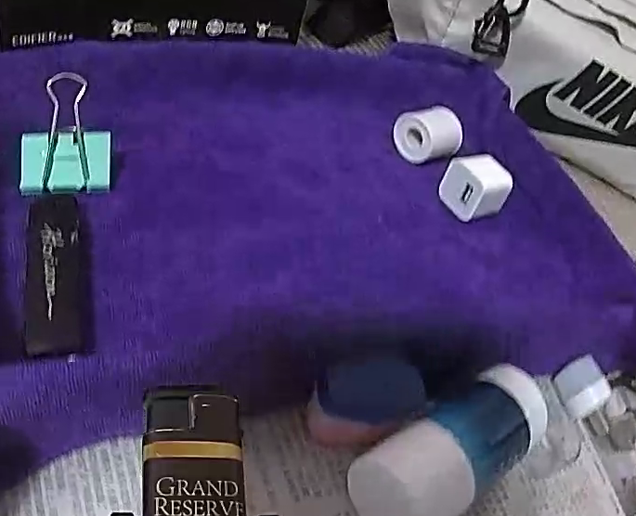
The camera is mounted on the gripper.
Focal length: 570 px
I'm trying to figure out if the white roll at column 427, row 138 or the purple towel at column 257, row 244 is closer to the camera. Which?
The purple towel.

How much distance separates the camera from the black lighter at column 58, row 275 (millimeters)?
Around 196 mm.

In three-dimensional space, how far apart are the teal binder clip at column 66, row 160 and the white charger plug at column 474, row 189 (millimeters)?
Around 203 mm.

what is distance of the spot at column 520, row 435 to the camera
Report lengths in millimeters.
Around 187 mm.

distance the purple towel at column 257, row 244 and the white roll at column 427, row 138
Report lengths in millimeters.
Around 132 mm.

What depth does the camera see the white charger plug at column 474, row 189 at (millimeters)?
Around 297 mm.

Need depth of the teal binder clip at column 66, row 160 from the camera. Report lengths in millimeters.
Around 238 mm.

